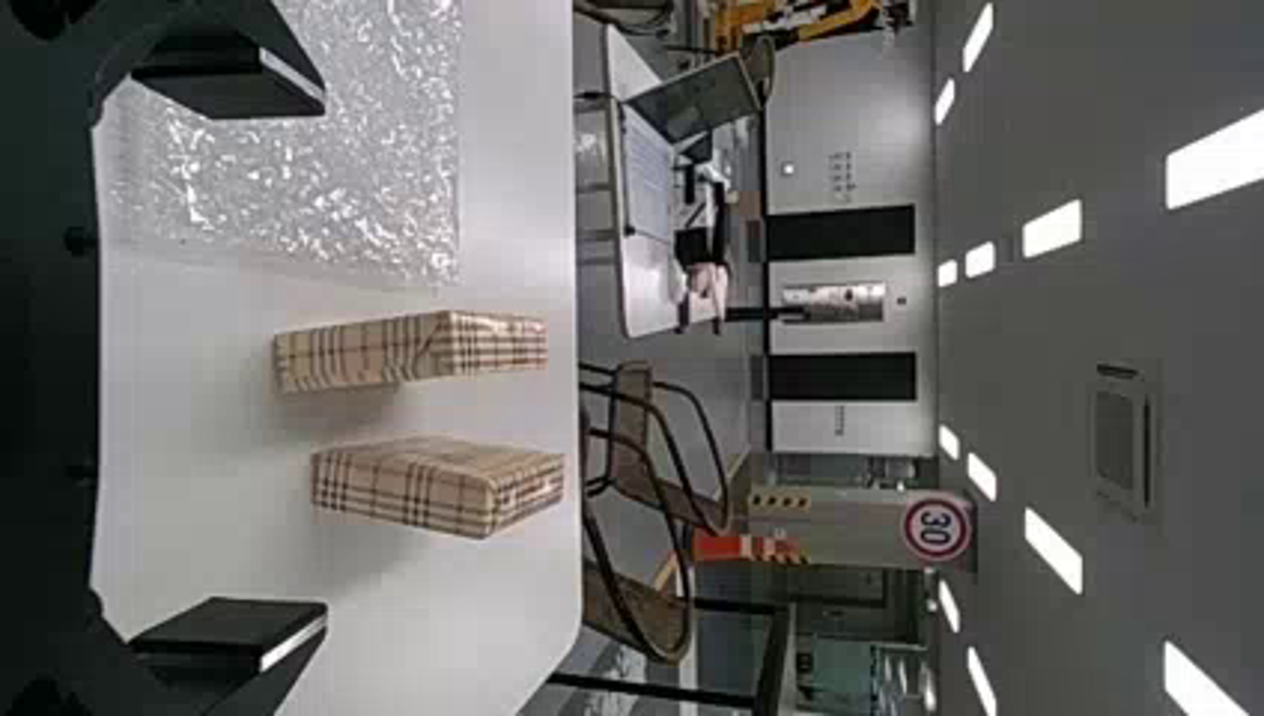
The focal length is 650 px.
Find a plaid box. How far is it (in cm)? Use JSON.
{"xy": [445, 344], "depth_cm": 29.7}
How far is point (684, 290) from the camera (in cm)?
165.4
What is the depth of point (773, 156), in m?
9.790
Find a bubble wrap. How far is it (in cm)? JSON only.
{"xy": [308, 195], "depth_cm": 35.4}
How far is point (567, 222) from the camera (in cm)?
69.9
